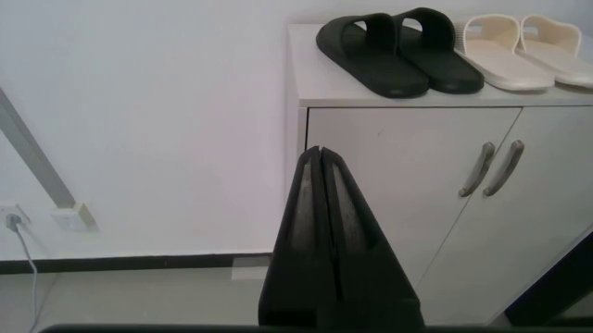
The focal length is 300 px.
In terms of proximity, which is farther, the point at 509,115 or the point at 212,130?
the point at 212,130

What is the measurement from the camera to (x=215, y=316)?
0.922 meters

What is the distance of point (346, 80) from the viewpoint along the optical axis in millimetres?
366

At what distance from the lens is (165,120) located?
67.5cm

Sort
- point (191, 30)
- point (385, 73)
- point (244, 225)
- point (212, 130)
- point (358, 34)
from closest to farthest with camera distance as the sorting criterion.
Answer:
1. point (385, 73)
2. point (358, 34)
3. point (191, 30)
4. point (212, 130)
5. point (244, 225)

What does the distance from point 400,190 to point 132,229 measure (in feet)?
2.598

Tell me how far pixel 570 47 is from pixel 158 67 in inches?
26.95

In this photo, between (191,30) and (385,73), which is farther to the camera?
(191,30)

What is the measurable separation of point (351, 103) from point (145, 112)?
19.90 inches

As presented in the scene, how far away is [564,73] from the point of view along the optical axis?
368 mm

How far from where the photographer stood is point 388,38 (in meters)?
0.403

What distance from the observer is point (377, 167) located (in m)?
0.405

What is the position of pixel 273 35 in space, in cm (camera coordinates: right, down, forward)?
(-3.6, -26.0, 57.9)

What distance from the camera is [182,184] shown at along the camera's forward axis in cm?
79.4

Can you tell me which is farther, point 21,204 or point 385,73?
point 21,204

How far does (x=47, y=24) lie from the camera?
21.37 inches

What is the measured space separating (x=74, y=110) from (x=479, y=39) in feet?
2.557

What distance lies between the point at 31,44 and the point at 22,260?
0.739m

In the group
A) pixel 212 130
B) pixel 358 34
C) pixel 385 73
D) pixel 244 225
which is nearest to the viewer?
pixel 385 73

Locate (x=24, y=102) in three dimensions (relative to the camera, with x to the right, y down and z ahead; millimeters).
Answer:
(-558, -144, 628)

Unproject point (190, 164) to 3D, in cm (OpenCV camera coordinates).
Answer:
(-25.4, -1.6, 75.3)

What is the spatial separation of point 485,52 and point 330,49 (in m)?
0.225

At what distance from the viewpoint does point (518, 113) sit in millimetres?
369
